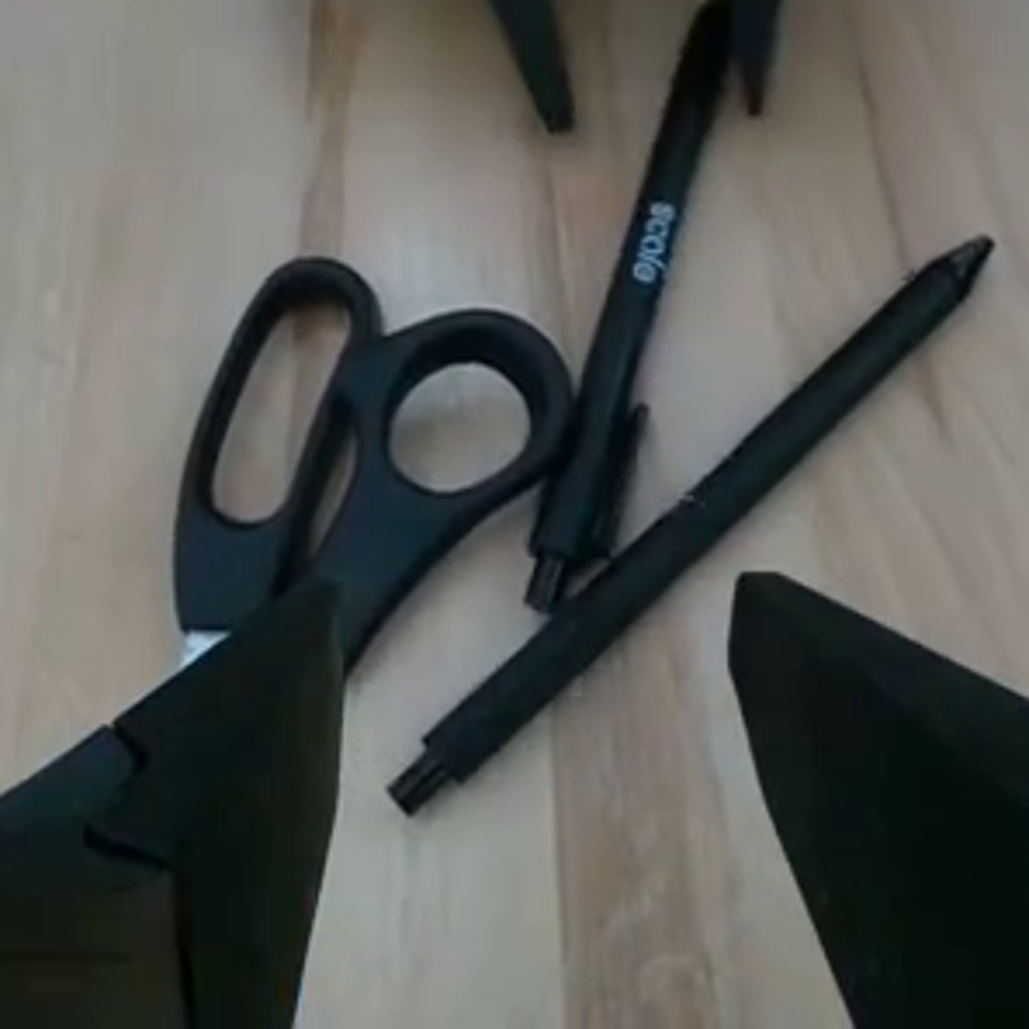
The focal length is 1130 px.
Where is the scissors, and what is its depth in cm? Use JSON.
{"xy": [396, 528], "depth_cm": 19.7}
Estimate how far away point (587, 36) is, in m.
0.252
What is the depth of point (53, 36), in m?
0.282
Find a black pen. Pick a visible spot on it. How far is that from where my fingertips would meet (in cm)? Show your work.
Where the fingertips would meet: at (528, 613), depth ~ 11.0 cm
Black pen: at (590, 625), depth ~ 18.7 cm
Forward = object depth - fingertip depth = 18.7 - 11.0 = 7.7 cm
Right of the fingertips ~ 1.8 cm
Down from the fingertips ~ 1.6 cm
Distance = sqrt(forward**2 + right**2 + down**2) = sqrt(7.7**2 + 1.8**2 + 1.6**2) = 8.1 cm
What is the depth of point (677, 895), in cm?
17.1
